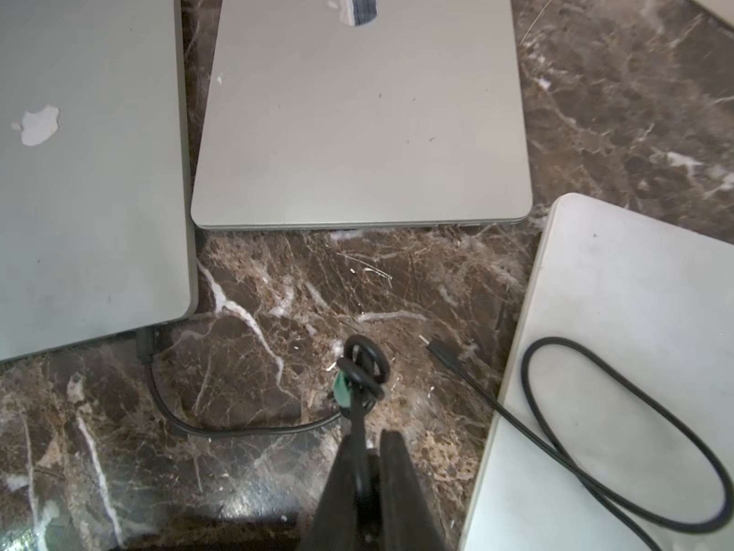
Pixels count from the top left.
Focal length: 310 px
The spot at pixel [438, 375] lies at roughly 176 millimetres from the camera.
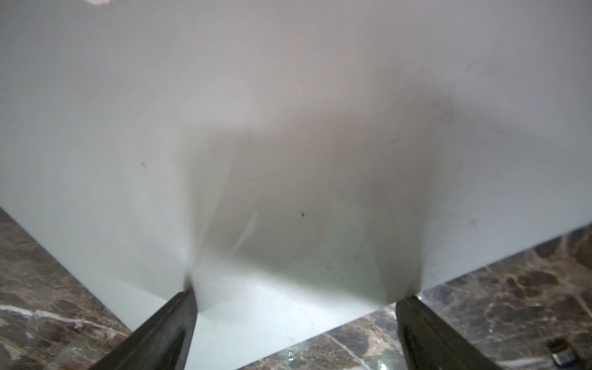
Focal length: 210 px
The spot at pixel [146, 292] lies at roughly 103 millimetres from the camera.
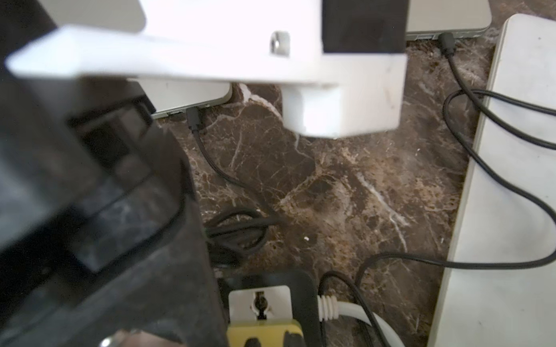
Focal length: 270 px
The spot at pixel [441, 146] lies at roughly 202 millimetres from the camera.
